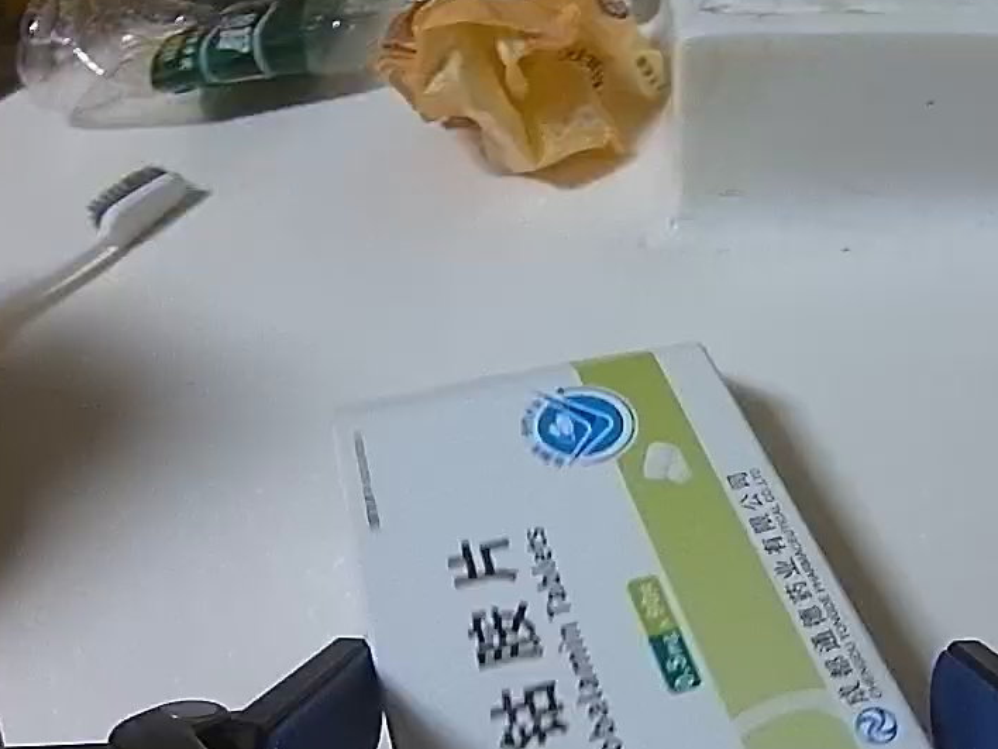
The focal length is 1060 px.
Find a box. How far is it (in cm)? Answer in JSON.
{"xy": [656, 735], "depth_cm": 12.3}
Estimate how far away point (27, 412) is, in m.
0.235
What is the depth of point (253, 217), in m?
0.290
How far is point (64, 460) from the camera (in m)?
0.222
